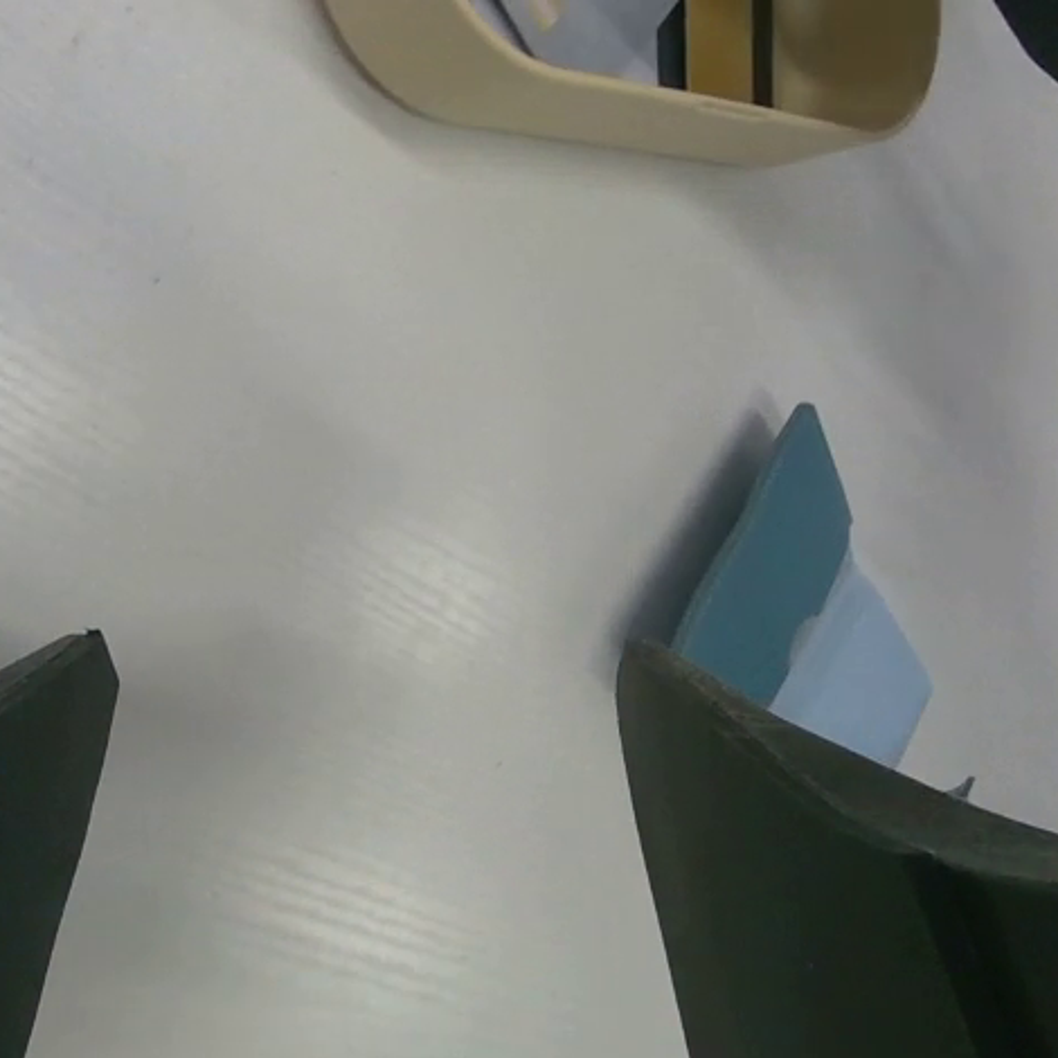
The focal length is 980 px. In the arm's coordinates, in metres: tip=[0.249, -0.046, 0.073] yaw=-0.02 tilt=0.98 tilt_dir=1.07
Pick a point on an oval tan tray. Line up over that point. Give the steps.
Oval tan tray: at (442, 61)
Spot straight below the gripper: (194, 611)
Error right in the picture ≈ 0.043 m
Error up in the picture ≈ 0.114 m
Picture right, in the arm's axes = (cos(yaw), sin(yaw)) = (cos(-0.02), sin(-0.02)) = (1.000, -0.020)
Picture up, in the arm's axes = (-sin(yaw), cos(yaw)) = (0.020, 1.000)
Move = error right × picture right + error up × picture up = 0.043 × (1.000, -0.020) + 0.114 × (0.020, 1.000) = (0.045, 0.113) m
New position = tip + move = (0.249, -0.046) + (0.045, 0.113) = (0.294, 0.067) m
Distance to move = √(0.045² + 0.113²) = 0.122 m
Lined up before moving (within 0.02 m)? 0.122 ≥ 0.02, so no
